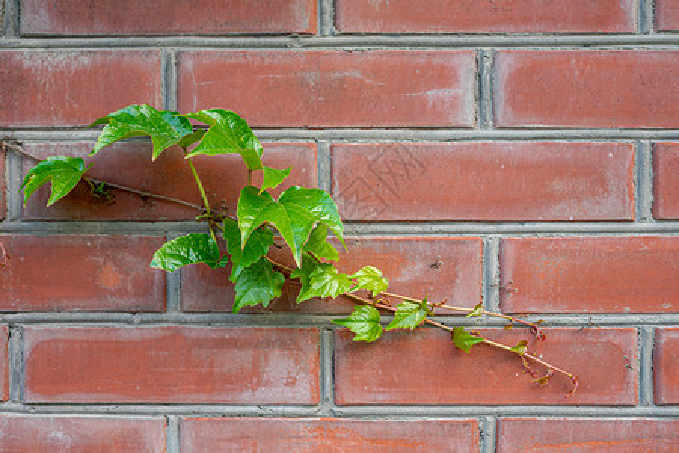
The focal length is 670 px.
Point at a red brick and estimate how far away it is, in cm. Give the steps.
Pixel: (483, 370)
Edges: (335, 370), (637, 367)
Size in pixels = sqrt((637 - 335)**2 + (370 - 367)**2) = 302 px
Real size ~ 26.7 cm
Distance = focal length * real size / size in pixels = 670 * 26.7 / 302 = 59.2 cm
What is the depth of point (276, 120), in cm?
58.5
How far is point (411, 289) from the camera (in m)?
0.590
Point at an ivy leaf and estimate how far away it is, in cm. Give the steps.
Pixel: (288, 215)
Edges: (237, 210), (340, 219)
Size in pixels = sqrt((340 - 237)**2 + (219 - 210)**2) = 103 px
Real size ~ 7.9 cm
Distance = focal length * real size / size in pixels = 670 * 7.9 / 103 = 51.4 cm
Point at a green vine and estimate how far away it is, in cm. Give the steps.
Pixel: (263, 224)
Edges: (5, 147), (571, 391)
Size in pixels = sqrt((571 - 5)**2 + (391 - 147)**2) = 616 px
Real size ~ 50.6 cm
Distance = focal length * real size / size in pixels = 670 * 50.6 / 616 = 55.0 cm
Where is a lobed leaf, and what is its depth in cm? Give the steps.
Pixel: (142, 126)
Edges: (89, 126), (192, 127)
Size in pixels = sqrt((192 - 89)**2 + (127 - 126)**2) = 103 px
Real size ~ 8.3 cm
Distance = focal length * real size / size in pixels = 670 * 8.3 / 103 = 54.0 cm
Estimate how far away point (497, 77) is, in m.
0.583
